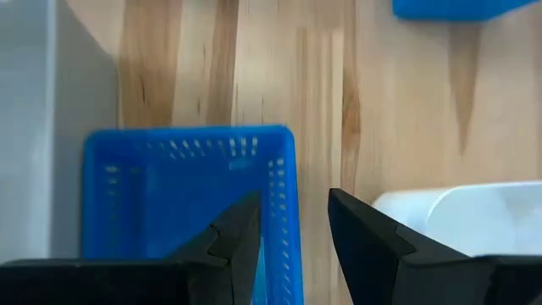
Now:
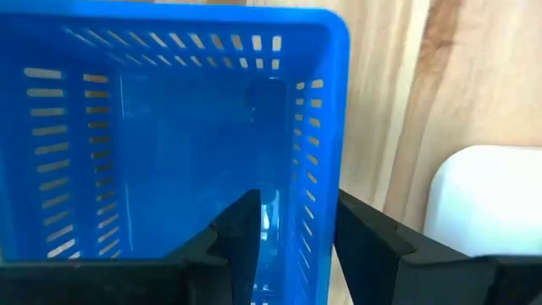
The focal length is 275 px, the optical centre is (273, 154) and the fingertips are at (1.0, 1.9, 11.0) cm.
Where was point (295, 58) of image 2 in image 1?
[265, 148]
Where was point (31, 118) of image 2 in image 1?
[104, 194]
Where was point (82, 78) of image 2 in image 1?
[129, 170]
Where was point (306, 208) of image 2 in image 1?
[284, 239]
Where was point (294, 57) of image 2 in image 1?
[264, 148]
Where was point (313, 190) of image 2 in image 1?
[287, 224]
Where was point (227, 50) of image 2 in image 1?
[225, 146]
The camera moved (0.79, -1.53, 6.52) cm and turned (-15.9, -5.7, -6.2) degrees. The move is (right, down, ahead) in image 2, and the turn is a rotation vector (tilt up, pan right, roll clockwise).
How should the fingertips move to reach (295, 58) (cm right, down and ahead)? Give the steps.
Same point in image 1: (265, 148)
Lens distortion: small
Corrected for the turn = (265, 148) rotated by (15.9, 5.7, 6.2) degrees = (298, 70)
Parallax in y = 70 − 58 = 12 px
Pixels from centre = 70 − 154 = -84 px
Depth = (focal length × move down − pixels from centre × move ahead) ÷ parallax = (275 × (-1.53) − (-84) × 6.52) ÷ 12 = (-420.75 − (-547.68)) ÷ 12 = 126.93 ÷ 12 = 10.6 cm
Right of the camera = (x − centre x) × depth ÷ focal length = (295 − 273) × 10.6 ÷ 275 = 0.8 cm
Down from the camera = (y − centre y) × depth ÷ focal length = (58 − 154) × 10.6 ÷ 275 = -3.7 cm
Offset = (right, down, depth) − fingertips = (0.8, -3.7, 10.6) − (1.0, 1.9, 11.0) = (-0.2, -5.6, -0.4) cm
Is that point where the fingertips would close? no
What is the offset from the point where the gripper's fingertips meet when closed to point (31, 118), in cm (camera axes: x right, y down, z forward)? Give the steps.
Same point in image 1: (104, 194)
Lens distortion: small
Corrected for the turn = (104, 194) rotated by (15.9, 5.7, 6.2) degrees = (140, 101)
Parallax in x = 140 − 31 = 109 px
Pixels from centre = 140 − 273 = -133 px
Depth = (focal length × move right − pixels from centre × move ahead) ÷ parallax = (275 × 0.79 − (-133) × 6.52) ÷ 109 = (217.25 − (-867.16)) ÷ 109 = 1084.41 ÷ 109 = 9.9 cm
Right of the camera = (x − centre x) × depth ÷ focal length = (31 − 273) × 9.9 ÷ 275 = -8.7 cm
Down from the camera = (y − centre y) × depth ÷ focal length = (118 − 154) × 9.9 ÷ 275 = -1.3 cm
Offset = (right, down, depth) − fingertips = (-8.7, -1.3, 9.9) − (1.0, 1.9, 11.0) = (-9.7, -3.2, -1.1) cm
Is that point where the fingertips would close? no
